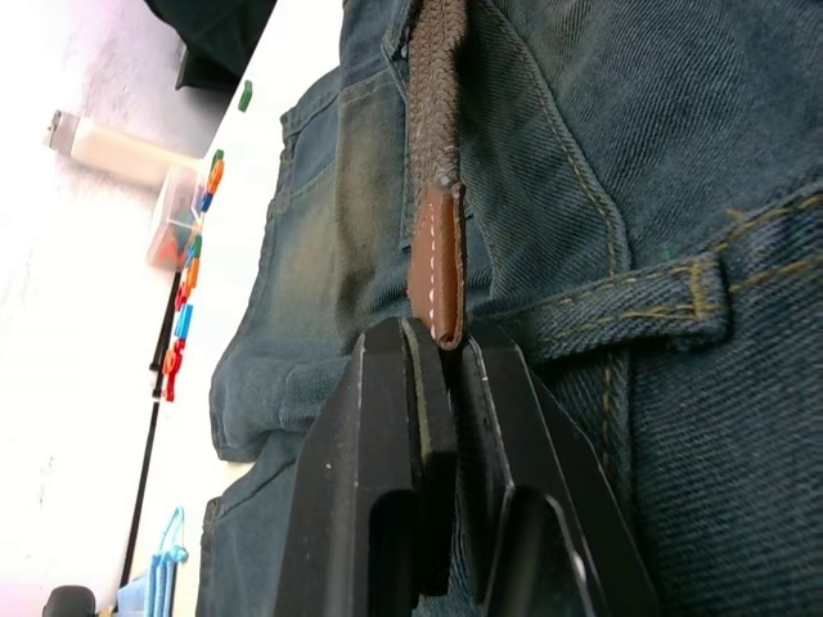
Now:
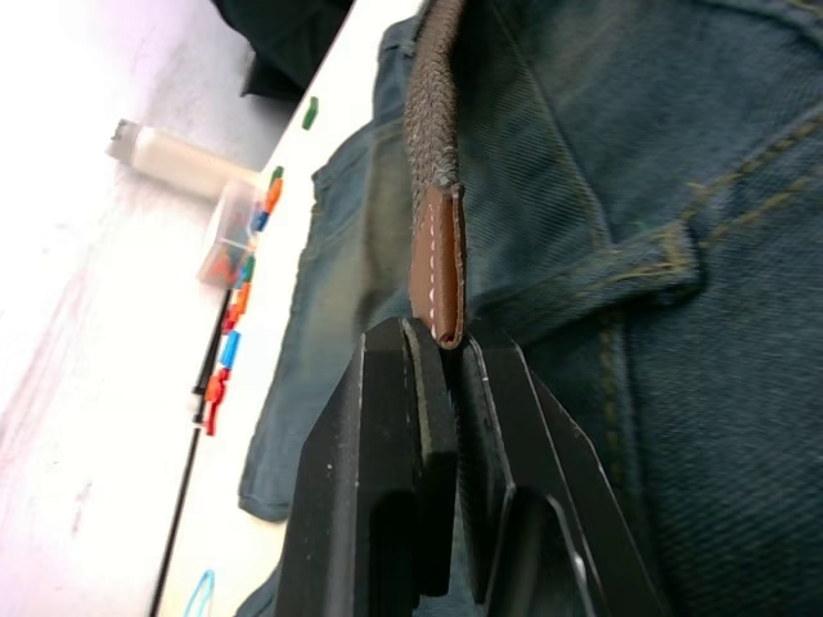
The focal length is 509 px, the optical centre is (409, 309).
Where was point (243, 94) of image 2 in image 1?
[178, 87]
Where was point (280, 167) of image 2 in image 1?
[220, 150]
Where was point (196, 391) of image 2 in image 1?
[152, 367]
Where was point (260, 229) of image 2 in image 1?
[204, 209]
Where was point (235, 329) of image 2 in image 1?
[188, 302]
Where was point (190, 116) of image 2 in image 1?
[127, 108]
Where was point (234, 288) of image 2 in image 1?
[183, 268]
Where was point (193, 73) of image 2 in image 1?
[126, 67]
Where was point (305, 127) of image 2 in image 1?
[241, 109]
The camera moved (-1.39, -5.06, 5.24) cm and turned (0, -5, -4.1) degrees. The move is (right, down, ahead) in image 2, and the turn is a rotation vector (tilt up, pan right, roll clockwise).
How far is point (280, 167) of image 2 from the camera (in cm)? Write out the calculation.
Match in image 1: (220, 150)
Lens distortion: small
Corrected for the turn = (220, 150) rotated by (0, 5, 4.1) degrees = (280, 143)
Shift in y = 143 - 167 = -24 px
Pixels from centre = 143 - 309 = -166 px
Depth = (focal length * move down - pixels from centre * move ahead) / shift = (509 * (-5.06) - (-166) * 5.24) / (-24) = (-2575.54 - (-869.84)) / (-24) = -1705.7 / (-24) = 71.1 cm
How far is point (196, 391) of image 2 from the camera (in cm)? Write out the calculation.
Match in image 1: (152, 367)
Lens distortion: small
Corrected for the turn = (152, 367) rotated by (0, 5, 4.1) degrees = (202, 348)
Shift in y = 348 - 391 = -43 px
Pixels from centre = 348 - 309 = 39 px
Depth = (focal length * move down - pixels from centre * move ahead) / shift = (509 * (-5.06) - 39 * 5.24) / (-43) = (-2575.54 - 204.36) / (-43) = -2779.9 / (-43) = 64.6 cm
